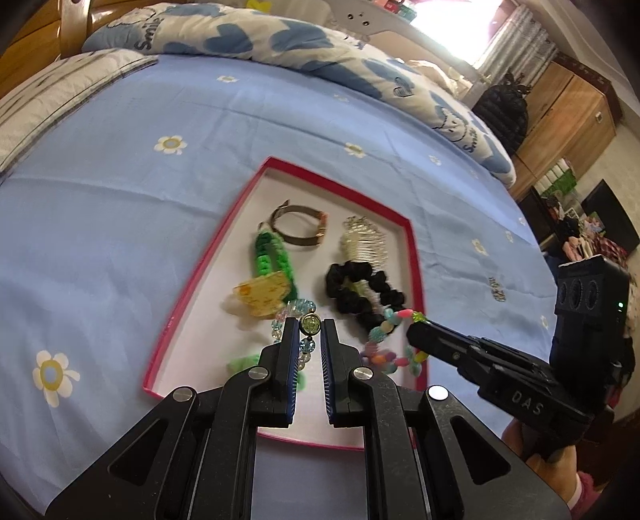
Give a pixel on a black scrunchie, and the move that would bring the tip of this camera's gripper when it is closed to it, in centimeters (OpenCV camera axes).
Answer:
[360,286], offset (5.0, -1.3, 10.3)

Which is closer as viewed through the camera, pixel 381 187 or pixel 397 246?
pixel 397 246

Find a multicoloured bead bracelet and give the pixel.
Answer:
(390, 320)

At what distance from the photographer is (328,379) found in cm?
8.1

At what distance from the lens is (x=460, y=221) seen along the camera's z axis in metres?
0.450

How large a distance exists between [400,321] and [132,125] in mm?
429

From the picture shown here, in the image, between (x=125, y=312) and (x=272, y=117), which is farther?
(x=272, y=117)

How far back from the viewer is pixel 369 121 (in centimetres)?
55.6

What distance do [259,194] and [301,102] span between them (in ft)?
1.144

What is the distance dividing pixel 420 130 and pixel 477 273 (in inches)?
23.11

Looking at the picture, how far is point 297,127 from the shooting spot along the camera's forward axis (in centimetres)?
39.8

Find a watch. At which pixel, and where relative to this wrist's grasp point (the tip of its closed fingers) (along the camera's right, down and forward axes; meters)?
[298,228], offset (-0.012, -0.074, 0.140)

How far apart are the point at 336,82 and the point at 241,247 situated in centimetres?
72.7

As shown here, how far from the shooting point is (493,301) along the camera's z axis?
0.357 metres

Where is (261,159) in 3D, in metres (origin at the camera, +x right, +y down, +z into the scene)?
(-0.065, -0.144, 0.314)

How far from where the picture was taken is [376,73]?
62.2cm

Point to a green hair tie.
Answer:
[239, 362]

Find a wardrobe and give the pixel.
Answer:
(567, 107)

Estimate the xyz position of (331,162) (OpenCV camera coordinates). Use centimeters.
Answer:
(3.7, -16.2, 37.2)

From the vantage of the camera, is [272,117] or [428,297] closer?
[428,297]

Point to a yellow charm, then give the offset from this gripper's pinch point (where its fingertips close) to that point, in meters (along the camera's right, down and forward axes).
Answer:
(263, 295), offset (-0.034, -0.011, 0.051)

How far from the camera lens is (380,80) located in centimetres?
63.2

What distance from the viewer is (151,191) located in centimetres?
22.0
